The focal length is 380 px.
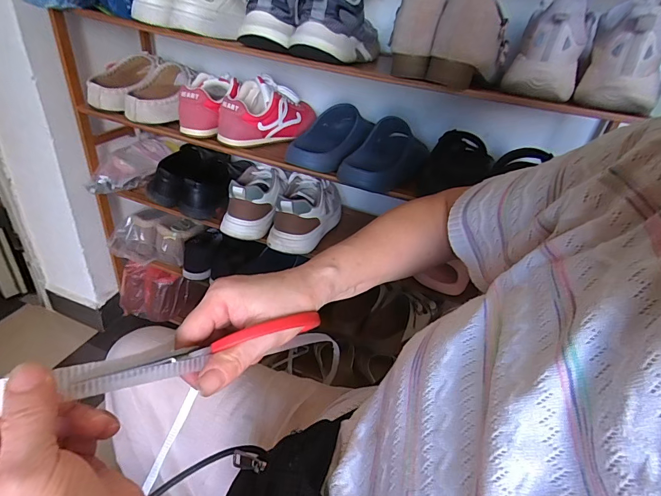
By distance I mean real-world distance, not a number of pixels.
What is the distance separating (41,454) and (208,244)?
77.5 cm

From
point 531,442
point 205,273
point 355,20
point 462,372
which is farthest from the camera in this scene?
point 205,273

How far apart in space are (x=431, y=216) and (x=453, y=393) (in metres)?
0.19

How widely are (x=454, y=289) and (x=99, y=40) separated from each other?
0.89 metres

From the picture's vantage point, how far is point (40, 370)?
197 millimetres

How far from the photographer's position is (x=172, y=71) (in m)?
0.79

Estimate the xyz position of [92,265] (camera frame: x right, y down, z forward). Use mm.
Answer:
(-588, 42, 938)

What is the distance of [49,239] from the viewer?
917 mm

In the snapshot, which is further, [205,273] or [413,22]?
[205,273]

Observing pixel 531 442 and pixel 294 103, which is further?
pixel 294 103

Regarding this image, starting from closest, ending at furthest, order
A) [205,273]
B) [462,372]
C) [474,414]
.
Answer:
1. [474,414]
2. [462,372]
3. [205,273]

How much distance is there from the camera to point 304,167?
0.65 m

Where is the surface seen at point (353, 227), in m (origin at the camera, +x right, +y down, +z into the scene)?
(0.055, -0.049, 0.894)

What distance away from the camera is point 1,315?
40.36 inches

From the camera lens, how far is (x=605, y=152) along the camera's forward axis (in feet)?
0.77

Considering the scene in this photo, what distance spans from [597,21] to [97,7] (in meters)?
0.76

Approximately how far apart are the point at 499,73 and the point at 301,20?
294mm

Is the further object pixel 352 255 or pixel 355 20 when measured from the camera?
pixel 355 20

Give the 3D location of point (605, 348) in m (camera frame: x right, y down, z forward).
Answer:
(0.126, 0.046, 0.174)

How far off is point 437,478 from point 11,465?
7.77 inches

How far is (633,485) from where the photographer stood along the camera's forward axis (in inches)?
5.40

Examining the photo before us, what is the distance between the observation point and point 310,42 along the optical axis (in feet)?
1.74

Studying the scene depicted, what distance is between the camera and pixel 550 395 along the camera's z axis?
174mm
